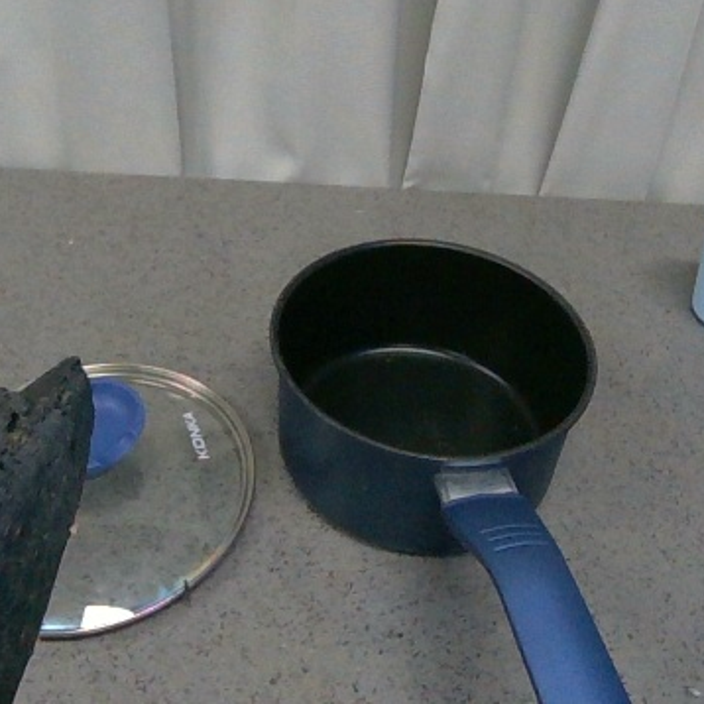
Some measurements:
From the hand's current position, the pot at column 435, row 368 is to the right.
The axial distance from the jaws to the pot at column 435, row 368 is 31.7 centimetres.
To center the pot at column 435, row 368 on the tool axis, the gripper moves 5.0 centimetres to the right and 25.4 centimetres down.
